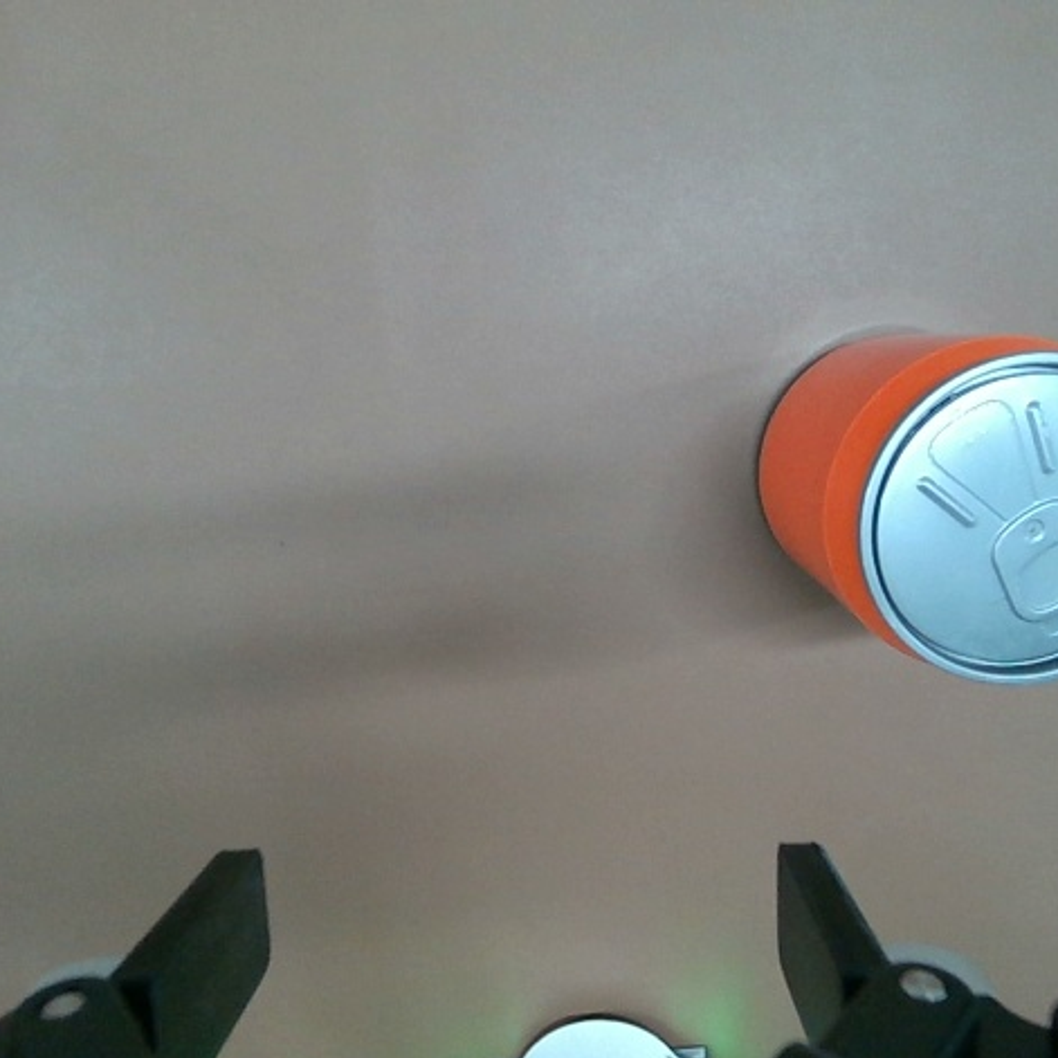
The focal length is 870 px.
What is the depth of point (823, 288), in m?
0.595
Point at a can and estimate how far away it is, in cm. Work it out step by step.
Position in the image: (987, 493)
Endpoints: (971, 676), (983, 337)
Span in the image = √((983 - 971)² + (676 - 337)²) = 339 px
Physical span ≈ 16.9 cm
Distance from the camera = focal length · physical span / span in the image = 870 · 16.9 / 339 = 43.4 cm
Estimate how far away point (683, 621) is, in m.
0.650
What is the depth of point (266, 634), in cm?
65.5
